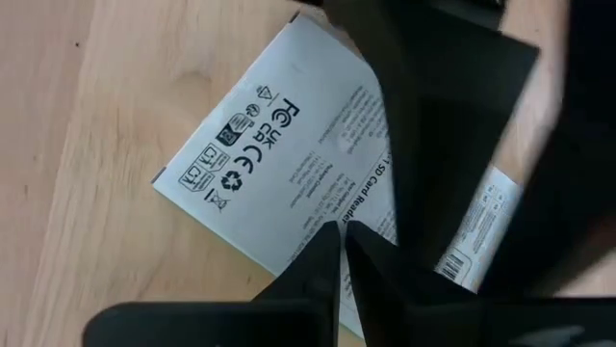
- viewer distance to the spot at 375,108: 103 mm
- the spot at 90,159 depth estimate: 86 mm
- estimated depth of the spot at 600,288: 120 mm
- depth at the spot at 361,303: 87 mm
- the spot at 249,211 to the spot at 97,267 dist: 44 mm
- the spot at 97,267 z-depth: 85 mm
- d(the spot at 361,303, the spot at 375,108): 61 mm
- the spot at 90,159 → the spot at 600,288 length: 184 mm
